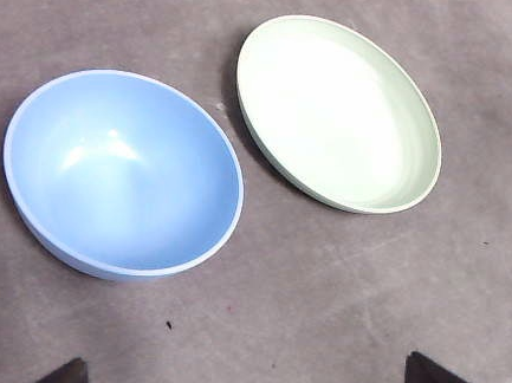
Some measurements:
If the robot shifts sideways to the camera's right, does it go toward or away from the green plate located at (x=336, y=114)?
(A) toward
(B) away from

(A) toward

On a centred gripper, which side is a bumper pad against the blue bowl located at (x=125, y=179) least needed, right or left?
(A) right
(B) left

(A) right

